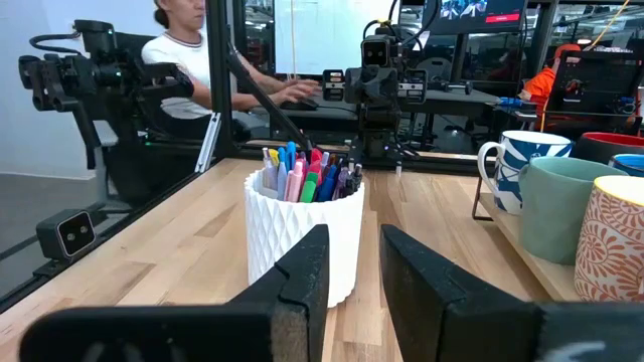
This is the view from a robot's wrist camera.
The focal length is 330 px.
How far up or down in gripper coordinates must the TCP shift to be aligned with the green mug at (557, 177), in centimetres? In the gripper frame, the vertical correction needed to align with the green mug at (557, 177) is 6 cm down.
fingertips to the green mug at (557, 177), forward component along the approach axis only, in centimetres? Around 21 cm forward.
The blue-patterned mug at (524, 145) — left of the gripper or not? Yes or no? No.
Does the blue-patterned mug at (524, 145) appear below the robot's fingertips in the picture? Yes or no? No.
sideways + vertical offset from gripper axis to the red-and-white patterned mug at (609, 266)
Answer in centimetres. Go 22 cm to the right and 10 cm down.
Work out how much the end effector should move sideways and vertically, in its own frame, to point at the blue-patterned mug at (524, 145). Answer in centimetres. The sideways and vertical offset from the gripper's axis to the blue-patterned mug at (524, 145) is 24 cm to the right and 5 cm down.
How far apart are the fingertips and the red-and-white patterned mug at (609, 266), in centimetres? I'd put it at 27 cm.
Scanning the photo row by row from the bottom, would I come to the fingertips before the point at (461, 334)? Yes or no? No.
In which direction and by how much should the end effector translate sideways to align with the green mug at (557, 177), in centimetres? Approximately 22 cm to the right.
